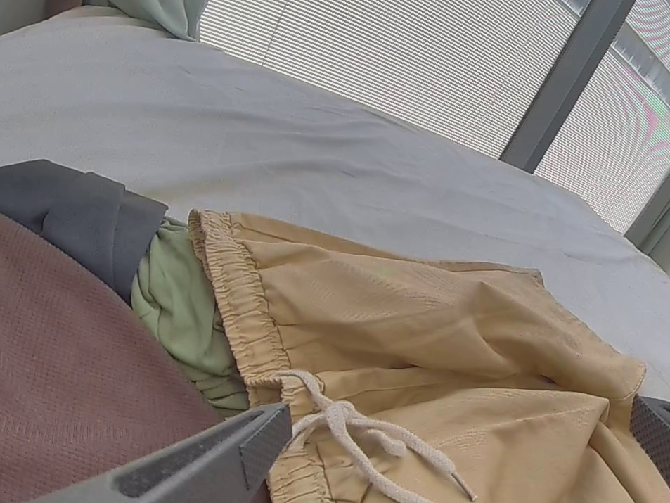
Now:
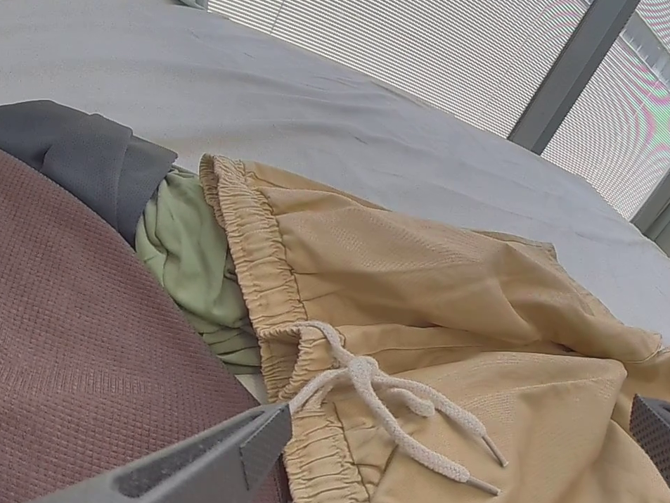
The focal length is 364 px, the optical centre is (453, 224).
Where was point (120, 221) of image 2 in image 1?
[116, 279]
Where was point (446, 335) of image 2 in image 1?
[425, 374]
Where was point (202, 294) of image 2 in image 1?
[194, 346]
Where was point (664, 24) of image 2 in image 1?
[655, 33]
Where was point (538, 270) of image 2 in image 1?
[516, 307]
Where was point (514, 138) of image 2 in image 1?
[507, 154]
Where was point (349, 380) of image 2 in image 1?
[327, 424]
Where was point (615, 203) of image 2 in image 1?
[611, 214]
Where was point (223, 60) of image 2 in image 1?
[214, 97]
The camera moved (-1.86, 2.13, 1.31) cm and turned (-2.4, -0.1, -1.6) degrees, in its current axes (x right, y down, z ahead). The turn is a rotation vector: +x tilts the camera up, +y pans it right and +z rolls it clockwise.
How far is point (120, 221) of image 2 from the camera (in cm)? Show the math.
In image 1: (116, 279)
Lens distortion: too large to triangulate
Depth by eye ~ 14.6 cm
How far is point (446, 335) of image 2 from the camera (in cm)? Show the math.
In image 1: (425, 374)
Lens distortion: too large to triangulate
Depth by eye ~ 23.6 cm
